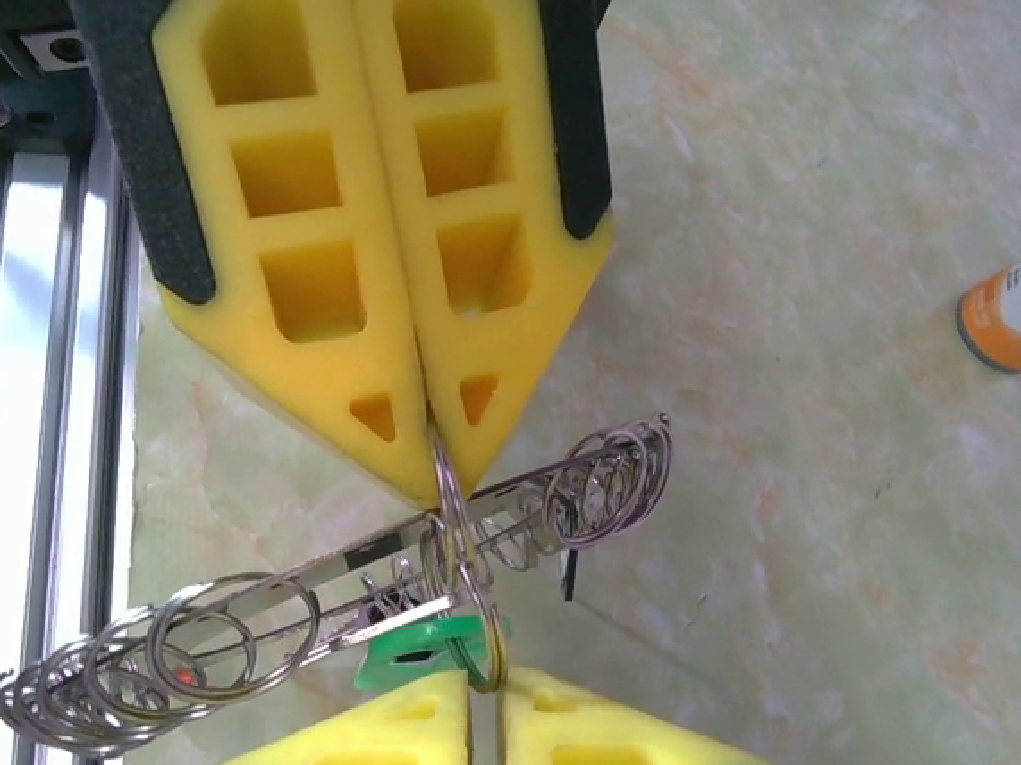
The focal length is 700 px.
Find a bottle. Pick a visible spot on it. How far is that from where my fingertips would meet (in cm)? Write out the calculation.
Where the fingertips would meet: pixel (484, 702), depth ≈ 9.3 cm
Bottle: pixel (996, 313), depth ≈ 35.1 cm
Ahead = object depth - fingertip depth = 35.1 - 9.3 = 25.8 cm
Right of the fingertips ≈ 26.6 cm
Down from the fingertips ≈ -9.6 cm
Total distance = √(ahead² + right² + down²) = √(25.8² + 26.6² + (-9.6)²) = 38.3 cm
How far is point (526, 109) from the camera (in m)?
0.078
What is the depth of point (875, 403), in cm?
34.7
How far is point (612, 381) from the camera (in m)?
0.320
